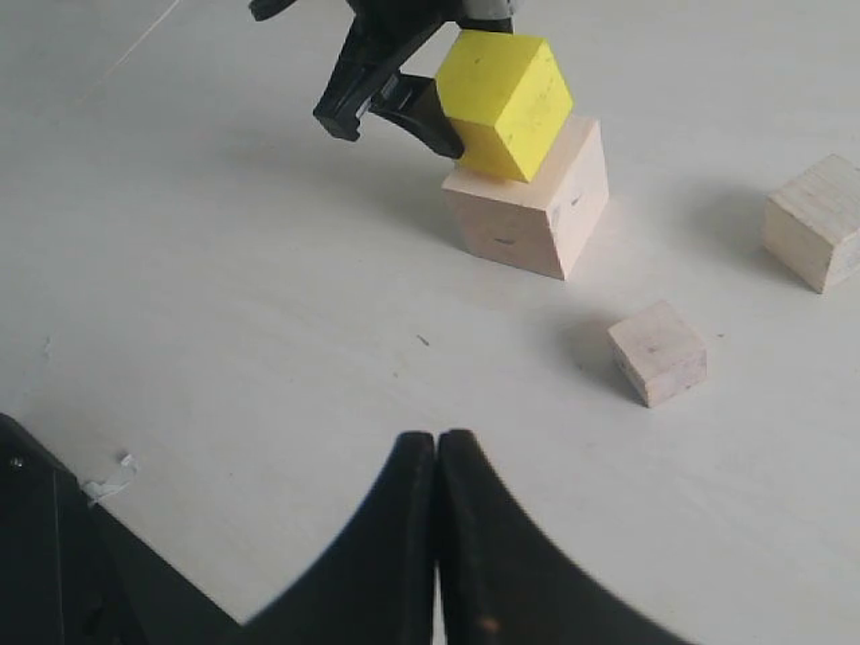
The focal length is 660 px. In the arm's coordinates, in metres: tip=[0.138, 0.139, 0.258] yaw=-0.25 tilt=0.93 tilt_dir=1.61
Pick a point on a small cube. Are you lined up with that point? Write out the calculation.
Small cube: at (659, 352)
Going straight down, the gripper lands at: (610, 614)
Offset right in the picture ~ 0.047 m
Offset up in the picture ~ 0.132 m
Picture right, in the arm's axes = (cos(yaw), sin(yaw)) = (cos(-0.25), sin(-0.25)) = (0.969, -0.247)
Picture up, in the arm's axes = (-sin(yaw), cos(yaw)) = (0.247, 0.969)
Move = offset right * picture right + offset up * picture up = 0.047 * (0.969, -0.247) + 0.132 * (0.247, 0.969) = (0.078, 0.116) m
Goal = tip + move = (0.138, 0.139) + (0.078, 0.116) = (0.216, 0.255) m
Length of the move = sqrt(0.078**2 + 0.116**2) = 0.140 m
Lined up (within 0.02 m)? 0.140 >= 0.02, so no
